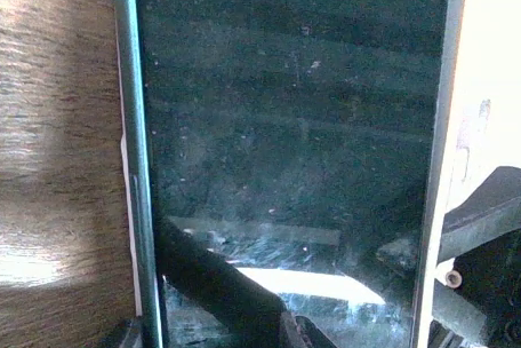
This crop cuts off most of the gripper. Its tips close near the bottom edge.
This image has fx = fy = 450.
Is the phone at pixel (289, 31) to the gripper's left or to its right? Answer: Hmm, right.
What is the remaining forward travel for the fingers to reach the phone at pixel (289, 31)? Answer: Around 1.2 centimeters to go.
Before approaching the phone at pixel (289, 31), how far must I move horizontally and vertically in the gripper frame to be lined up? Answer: Go 1.3 centimeters to the right and 6.2 centimeters up.
